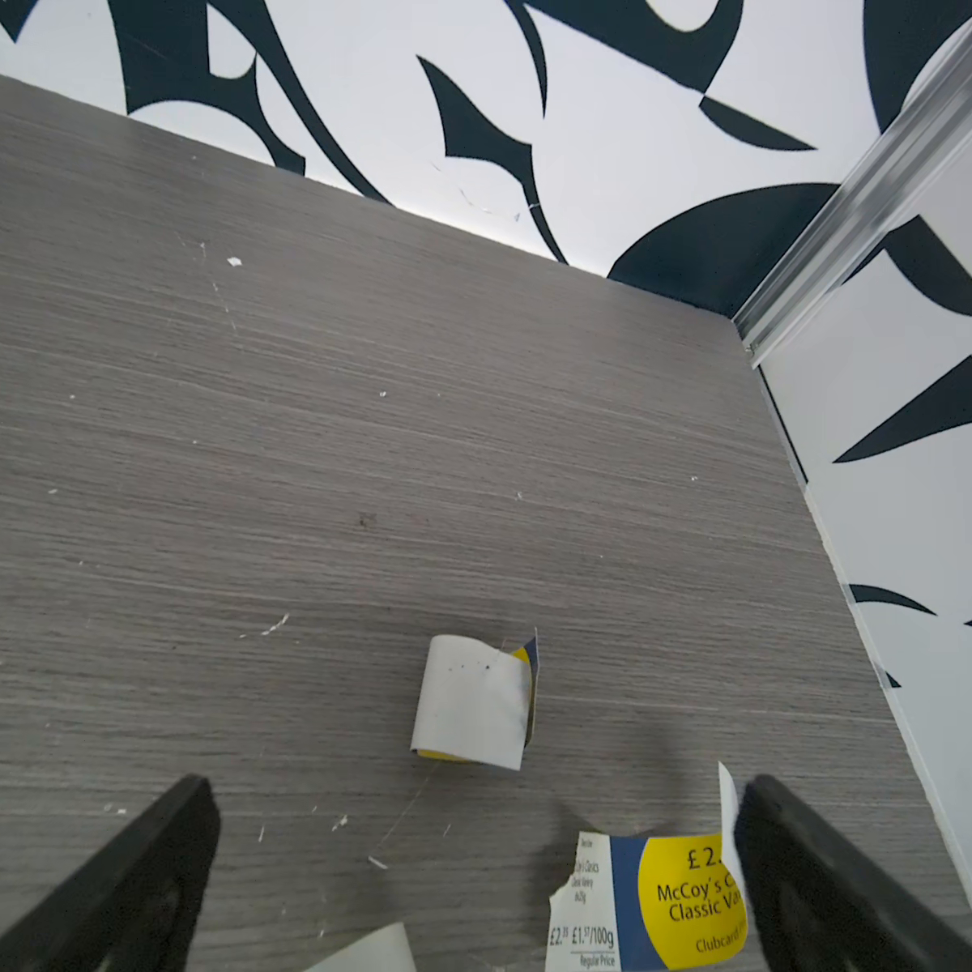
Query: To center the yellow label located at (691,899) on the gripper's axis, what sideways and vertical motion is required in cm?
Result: 7.5 cm right, then 12.9 cm down.
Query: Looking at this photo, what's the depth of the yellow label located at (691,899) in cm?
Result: 20.1 cm.
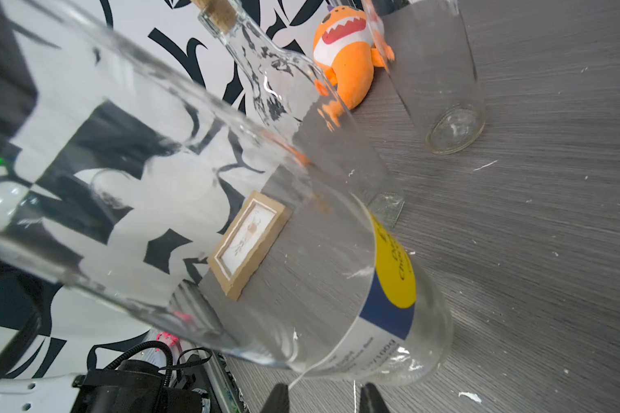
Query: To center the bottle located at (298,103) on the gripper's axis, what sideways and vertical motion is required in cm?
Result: 2.6 cm left, then 8.0 cm up.
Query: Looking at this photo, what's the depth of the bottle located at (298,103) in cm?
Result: 21.9 cm.
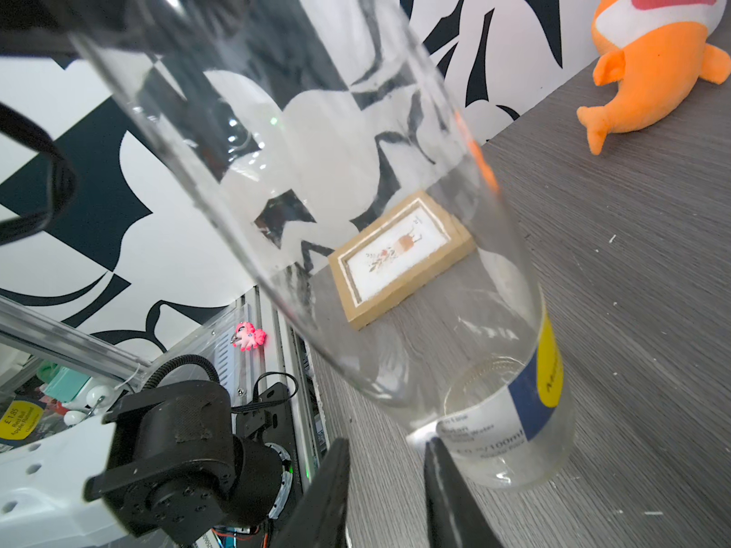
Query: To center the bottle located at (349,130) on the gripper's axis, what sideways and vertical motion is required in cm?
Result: 1.2 cm left, then 8.4 cm up.
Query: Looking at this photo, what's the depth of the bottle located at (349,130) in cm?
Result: 7.9 cm.
